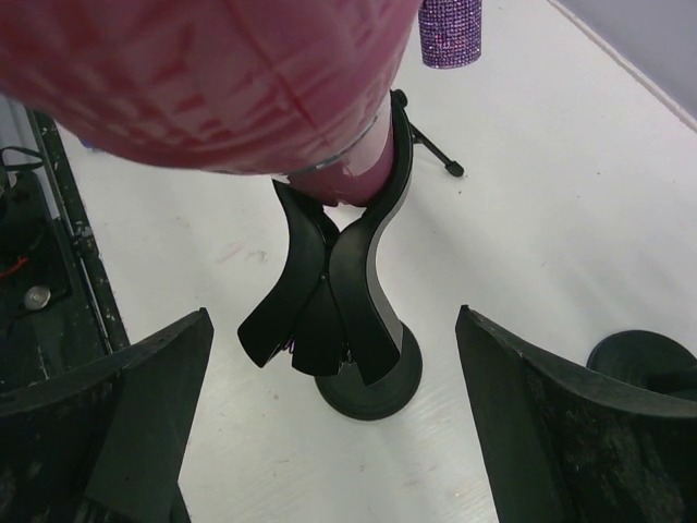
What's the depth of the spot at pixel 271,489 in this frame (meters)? 0.399 m
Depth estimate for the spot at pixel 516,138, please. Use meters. 0.533 m
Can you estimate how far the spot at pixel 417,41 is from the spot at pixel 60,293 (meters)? 0.565 m
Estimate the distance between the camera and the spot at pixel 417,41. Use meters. 0.605 m
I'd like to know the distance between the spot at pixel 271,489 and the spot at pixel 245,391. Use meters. 0.096 m
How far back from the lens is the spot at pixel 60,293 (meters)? 0.483 m
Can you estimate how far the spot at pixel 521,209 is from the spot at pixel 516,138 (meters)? 0.101 m
